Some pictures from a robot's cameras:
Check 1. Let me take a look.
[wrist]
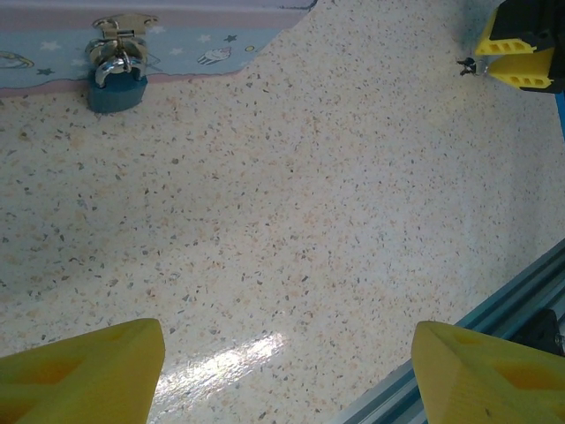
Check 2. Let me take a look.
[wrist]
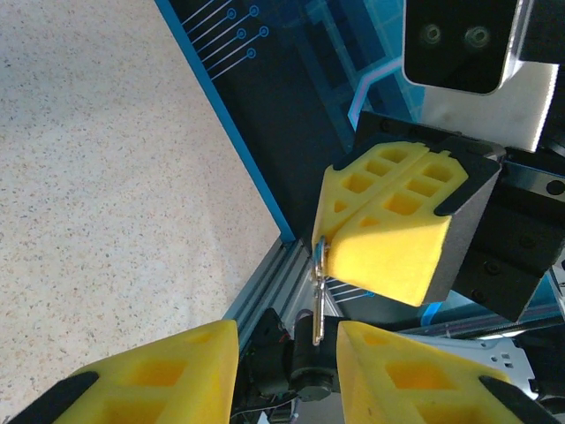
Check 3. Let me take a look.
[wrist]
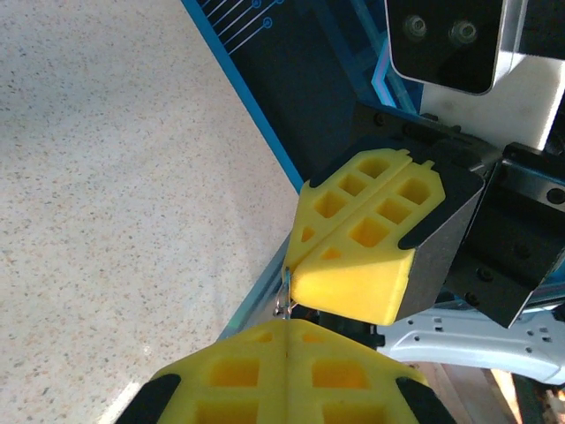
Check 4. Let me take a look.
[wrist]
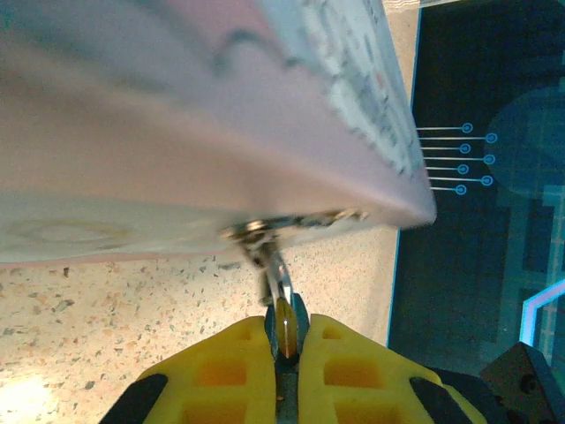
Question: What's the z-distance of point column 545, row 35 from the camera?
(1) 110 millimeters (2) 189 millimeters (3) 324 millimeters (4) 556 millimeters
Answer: 4

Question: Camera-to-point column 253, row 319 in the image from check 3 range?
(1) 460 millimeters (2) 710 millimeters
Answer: 1

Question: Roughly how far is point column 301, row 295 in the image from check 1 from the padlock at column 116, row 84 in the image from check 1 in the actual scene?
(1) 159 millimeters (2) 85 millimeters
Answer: 1

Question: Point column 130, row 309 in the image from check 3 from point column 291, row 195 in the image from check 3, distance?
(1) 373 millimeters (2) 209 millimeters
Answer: 1

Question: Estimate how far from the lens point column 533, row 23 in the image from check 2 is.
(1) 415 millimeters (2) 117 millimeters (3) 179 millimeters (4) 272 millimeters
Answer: 2

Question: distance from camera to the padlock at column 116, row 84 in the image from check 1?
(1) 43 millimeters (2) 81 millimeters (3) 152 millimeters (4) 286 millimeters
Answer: 3

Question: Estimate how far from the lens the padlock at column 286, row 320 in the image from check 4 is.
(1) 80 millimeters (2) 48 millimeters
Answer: 1

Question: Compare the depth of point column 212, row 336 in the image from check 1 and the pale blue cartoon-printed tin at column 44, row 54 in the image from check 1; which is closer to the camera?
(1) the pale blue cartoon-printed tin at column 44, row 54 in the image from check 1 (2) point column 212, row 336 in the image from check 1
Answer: 1

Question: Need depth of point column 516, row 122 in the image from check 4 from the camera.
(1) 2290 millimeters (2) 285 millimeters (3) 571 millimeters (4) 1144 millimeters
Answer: 3

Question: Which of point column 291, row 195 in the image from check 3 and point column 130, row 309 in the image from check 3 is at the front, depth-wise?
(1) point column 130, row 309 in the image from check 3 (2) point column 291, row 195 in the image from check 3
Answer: 1

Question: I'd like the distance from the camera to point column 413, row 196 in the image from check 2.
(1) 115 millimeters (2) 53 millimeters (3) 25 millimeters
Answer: 1

